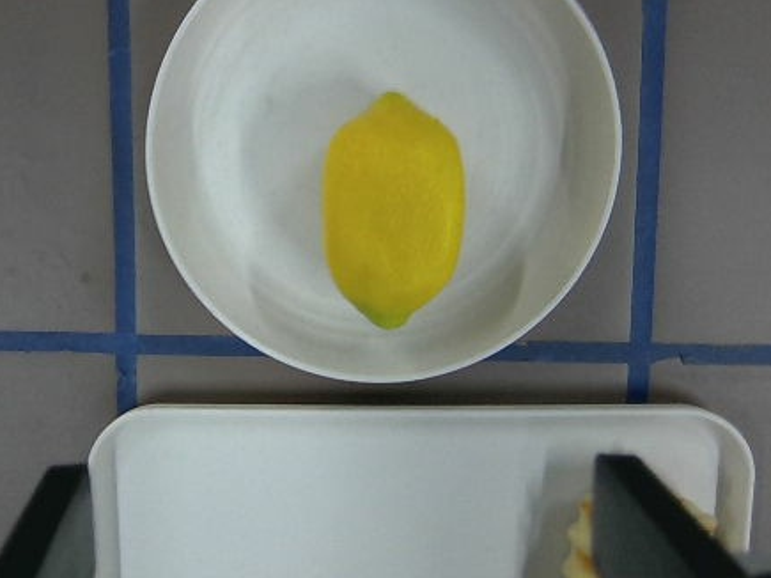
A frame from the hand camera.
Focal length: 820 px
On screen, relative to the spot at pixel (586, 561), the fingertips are higher.
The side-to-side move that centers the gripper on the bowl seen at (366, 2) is 2.5cm to the right.
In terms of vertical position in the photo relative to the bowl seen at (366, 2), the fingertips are further down.
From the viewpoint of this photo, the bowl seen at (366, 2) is 36.1cm away.
